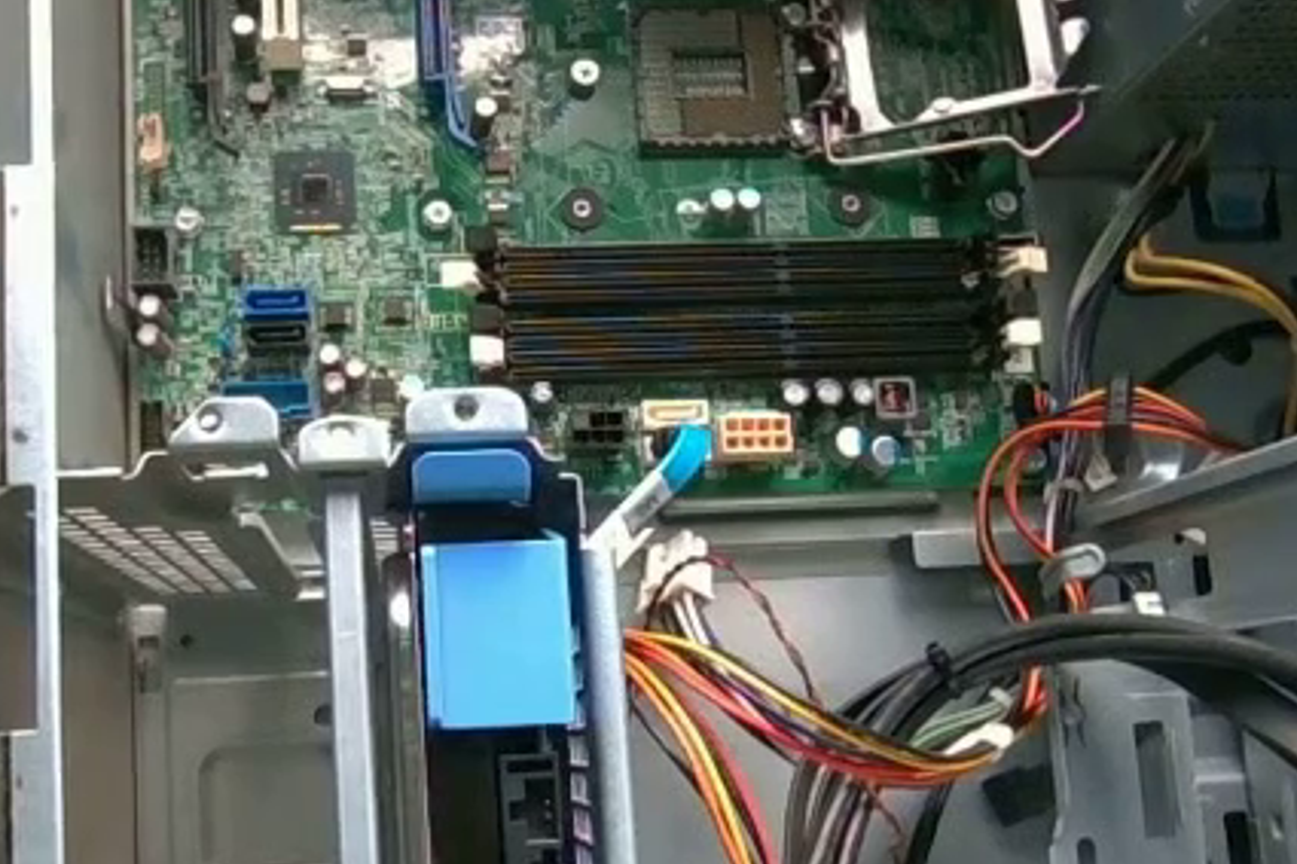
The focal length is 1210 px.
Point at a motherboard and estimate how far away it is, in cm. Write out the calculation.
Location: (474, 102)
Edges: (135, 170), (1023, 170)
Size in pixels = 1023 - 135 = 888 px
Real size ≈ 24.3 cm
Distance = focal length · real size / size in pixels = 1210 · 24.3 / 888 = 33.1 cm
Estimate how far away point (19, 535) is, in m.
0.160
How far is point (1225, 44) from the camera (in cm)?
28.6
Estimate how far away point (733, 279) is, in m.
0.322
